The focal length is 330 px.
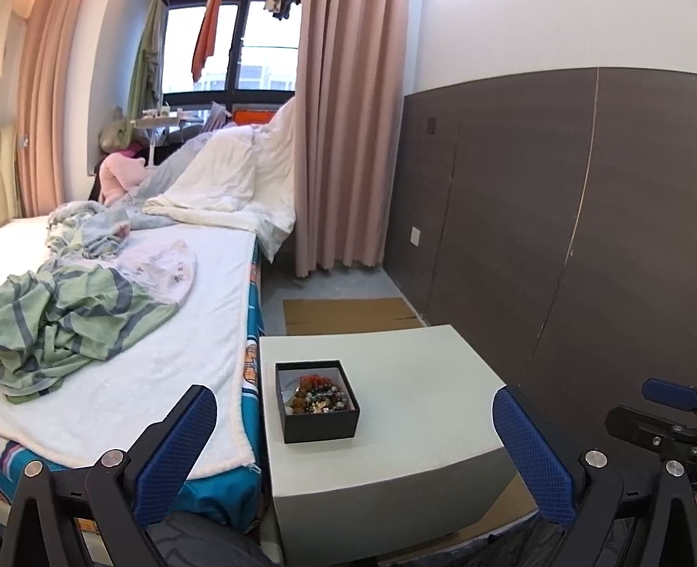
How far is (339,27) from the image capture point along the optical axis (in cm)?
149.2

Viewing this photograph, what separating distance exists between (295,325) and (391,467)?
1196 millimetres

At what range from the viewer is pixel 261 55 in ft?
7.735

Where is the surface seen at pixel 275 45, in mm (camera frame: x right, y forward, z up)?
(-653, 2350, 2129)

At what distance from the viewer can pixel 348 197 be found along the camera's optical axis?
1962 mm

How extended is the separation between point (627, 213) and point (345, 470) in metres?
0.817

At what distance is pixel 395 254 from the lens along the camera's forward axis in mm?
2074

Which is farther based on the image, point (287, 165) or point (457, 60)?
point (287, 165)

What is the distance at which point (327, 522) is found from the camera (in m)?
0.390

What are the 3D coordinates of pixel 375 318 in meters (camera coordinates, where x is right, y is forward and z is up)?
(0.140, 1.677, -0.177)

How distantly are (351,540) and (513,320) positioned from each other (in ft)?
2.835

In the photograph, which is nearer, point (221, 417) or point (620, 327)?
point (221, 417)

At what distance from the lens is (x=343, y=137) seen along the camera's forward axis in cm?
176.2

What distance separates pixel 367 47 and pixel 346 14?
0.824 ft

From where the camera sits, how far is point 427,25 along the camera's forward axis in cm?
156.0

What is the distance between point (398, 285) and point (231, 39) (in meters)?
2.561

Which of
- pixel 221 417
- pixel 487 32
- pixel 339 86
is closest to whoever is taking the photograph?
pixel 221 417

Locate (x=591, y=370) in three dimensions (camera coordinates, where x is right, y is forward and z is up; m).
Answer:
(0.642, 0.681, -0.226)

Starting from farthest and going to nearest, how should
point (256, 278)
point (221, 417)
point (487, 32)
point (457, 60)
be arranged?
1. point (457, 60)
2. point (487, 32)
3. point (256, 278)
4. point (221, 417)

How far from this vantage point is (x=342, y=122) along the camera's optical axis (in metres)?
1.718

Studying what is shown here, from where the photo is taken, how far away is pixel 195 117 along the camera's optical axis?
7.055ft

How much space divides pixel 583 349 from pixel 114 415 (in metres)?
1.051

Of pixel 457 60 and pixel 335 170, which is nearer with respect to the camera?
pixel 457 60
